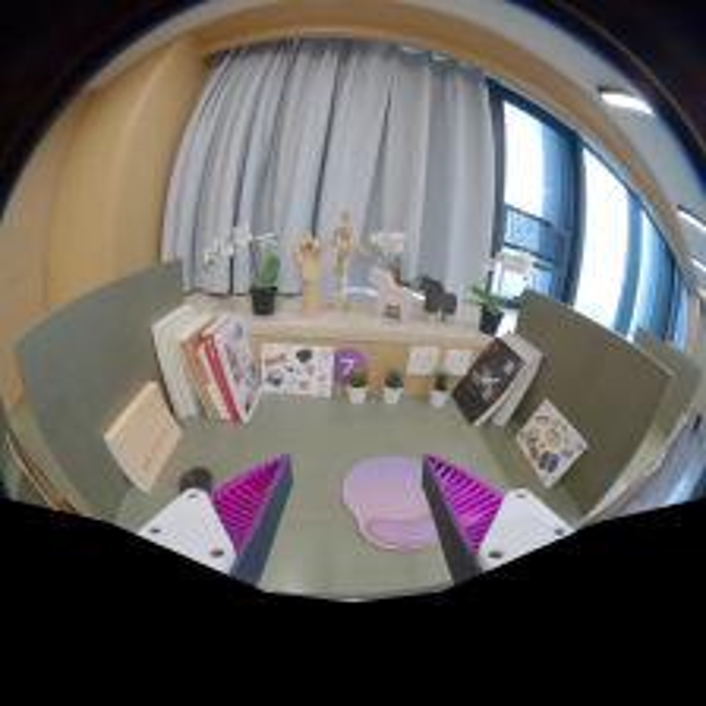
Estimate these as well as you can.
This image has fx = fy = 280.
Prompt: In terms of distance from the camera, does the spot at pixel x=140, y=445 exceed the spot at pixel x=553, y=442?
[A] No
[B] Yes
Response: A

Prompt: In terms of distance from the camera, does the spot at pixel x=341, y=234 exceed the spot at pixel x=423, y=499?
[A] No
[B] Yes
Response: B

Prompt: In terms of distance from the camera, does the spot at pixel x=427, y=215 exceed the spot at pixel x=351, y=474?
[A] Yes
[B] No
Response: A

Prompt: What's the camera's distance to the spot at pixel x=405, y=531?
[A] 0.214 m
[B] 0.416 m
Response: B

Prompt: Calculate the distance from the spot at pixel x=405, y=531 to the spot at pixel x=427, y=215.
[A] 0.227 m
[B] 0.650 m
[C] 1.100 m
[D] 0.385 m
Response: C

